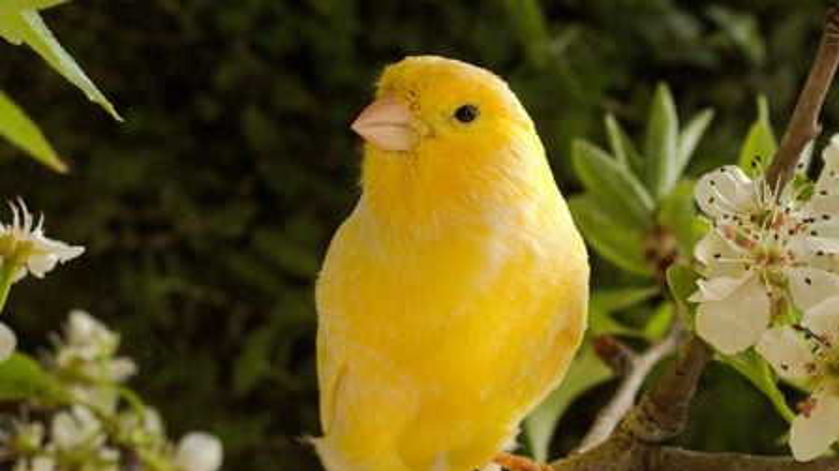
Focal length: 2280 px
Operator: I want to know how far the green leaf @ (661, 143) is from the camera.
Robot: 0.494 m
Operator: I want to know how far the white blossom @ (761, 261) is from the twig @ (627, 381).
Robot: 0.097 m
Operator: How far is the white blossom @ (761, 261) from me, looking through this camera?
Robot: 0.315 m
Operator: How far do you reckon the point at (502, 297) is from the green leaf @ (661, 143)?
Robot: 0.170 m
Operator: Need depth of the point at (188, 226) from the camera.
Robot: 0.647 m
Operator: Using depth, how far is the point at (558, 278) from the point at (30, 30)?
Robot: 0.093 m
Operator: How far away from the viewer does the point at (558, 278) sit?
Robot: 0.339 m
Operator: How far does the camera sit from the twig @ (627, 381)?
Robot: 0.408 m
